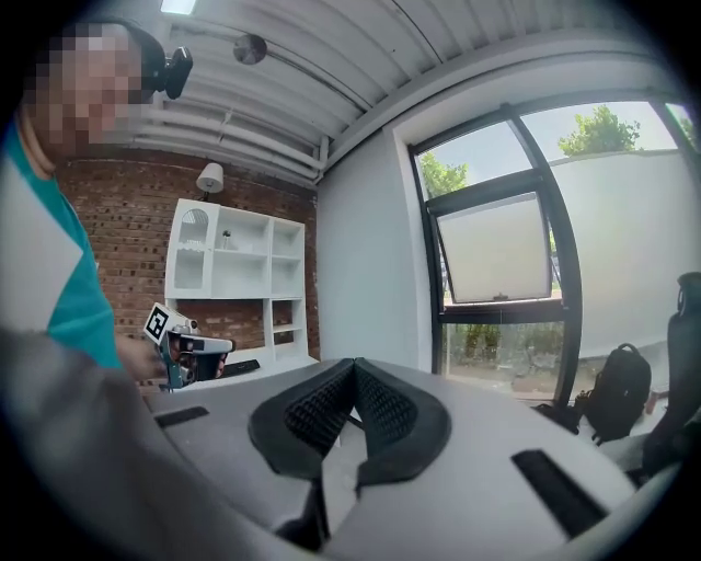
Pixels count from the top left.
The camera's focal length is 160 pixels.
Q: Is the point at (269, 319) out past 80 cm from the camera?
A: yes
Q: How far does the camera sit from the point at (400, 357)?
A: About 104.9 cm from the camera.
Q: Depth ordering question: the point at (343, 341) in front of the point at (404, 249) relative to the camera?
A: no
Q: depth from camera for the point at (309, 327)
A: The depth is 168.9 cm.
